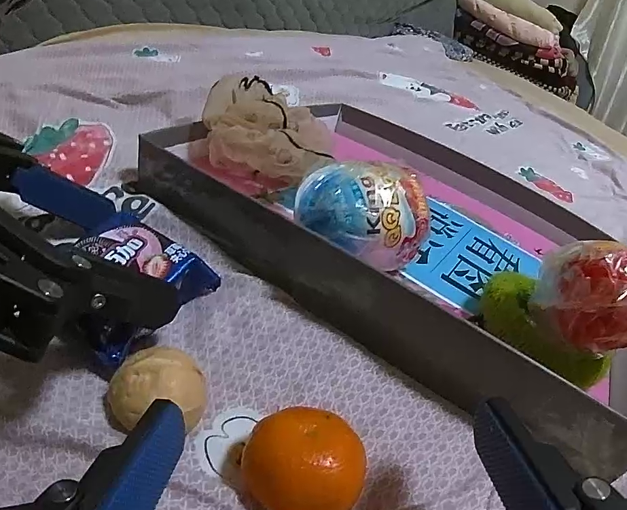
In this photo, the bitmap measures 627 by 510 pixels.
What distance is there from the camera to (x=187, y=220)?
0.214 meters

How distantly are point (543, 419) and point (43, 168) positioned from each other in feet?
0.804

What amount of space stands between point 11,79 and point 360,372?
1.495 ft

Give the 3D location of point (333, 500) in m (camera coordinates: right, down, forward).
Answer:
(0.005, 0.070, 0.105)

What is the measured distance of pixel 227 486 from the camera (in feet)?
0.388

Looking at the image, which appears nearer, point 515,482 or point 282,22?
point 515,482

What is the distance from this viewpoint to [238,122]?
245mm

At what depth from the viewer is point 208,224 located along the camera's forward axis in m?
0.209

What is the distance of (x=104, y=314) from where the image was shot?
12.3cm

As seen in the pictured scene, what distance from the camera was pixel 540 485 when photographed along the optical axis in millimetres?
68

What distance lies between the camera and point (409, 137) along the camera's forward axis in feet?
1.193

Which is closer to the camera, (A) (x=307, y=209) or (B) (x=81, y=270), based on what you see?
(B) (x=81, y=270)

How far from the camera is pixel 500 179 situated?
32.7 cm

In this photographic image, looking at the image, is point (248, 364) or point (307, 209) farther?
point (307, 209)

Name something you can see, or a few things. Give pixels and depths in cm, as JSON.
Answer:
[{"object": "walnut", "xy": [156, 388], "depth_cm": 12.1}]

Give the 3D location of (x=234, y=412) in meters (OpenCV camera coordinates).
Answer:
(-0.029, 0.057, 0.142)

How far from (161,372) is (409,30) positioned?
4.826 feet

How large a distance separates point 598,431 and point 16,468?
0.686 feet
